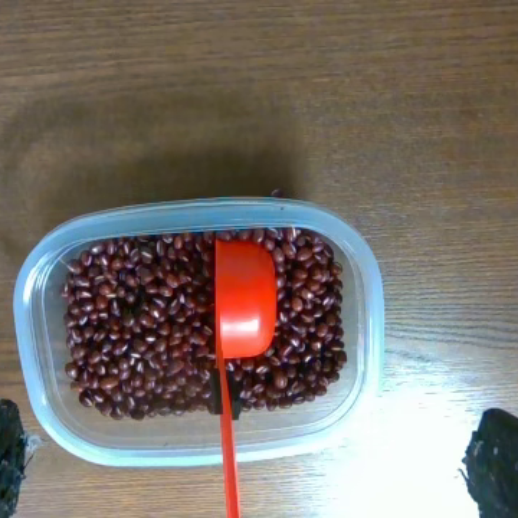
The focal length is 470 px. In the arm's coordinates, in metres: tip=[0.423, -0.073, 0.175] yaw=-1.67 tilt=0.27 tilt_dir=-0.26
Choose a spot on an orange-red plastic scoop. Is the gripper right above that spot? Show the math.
Orange-red plastic scoop: pixel (246, 275)
Where the gripper would land: (243, 297)
Gap right in the picture ≈ 0.001 m
Gap up in the picture ≈ 0.008 m
Picture right, in the arm's axes = (cos(yaw), sin(yaw)) = (cos(-1.67), sin(-1.67)) = (-0.099, -0.995)
Picture up, in the arm's axes = (-sin(yaw), cos(yaw)) = (0.995, -0.099)
Move = gap right × picture right + gap up × picture up = 0.001 × (-0.099, -0.995) + 0.008 × (0.995, -0.099) = (0.008, -0.002) m
New position = tip + move = (0.423, -0.073) + (0.008, -0.002) = (0.431, -0.075) m
Length of the move = √(0.008² + (-0.002)²) = 0.008 m
Lined up (within 0.02 m)? 0.008 < 0.02, so yes
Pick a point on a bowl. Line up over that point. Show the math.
Bowl: pixel (166, 441)
Where the gripper would land: (243, 297)
Gap right in the picture ≈ -0.037 m
Gap up in the picture ≈ -0.074 m
Picture right, in the arm's axes = (cos(yaw), sin(yaw)) = (cos(-1.67), sin(-1.67)) = (-0.099, -0.995)
Picture up, in the arm's axes = (-sin(yaw), cos(yaw)) = (0.995, -0.099)
Move = gap right × picture right + gap up × picture up = -0.037 × (-0.099, -0.995) + (-0.074) × (0.995, -0.099) = (-0.070, 0.044) m
New position = tip + move = (0.423, -0.073) + (-0.070, 0.044) = (0.353, -0.029) m
Length of the move = √((-0.070)² + 0.044²) = 0.083 m
Lined up before moving (within 0.02 m)? 0.083 ≥ 0.02, so no
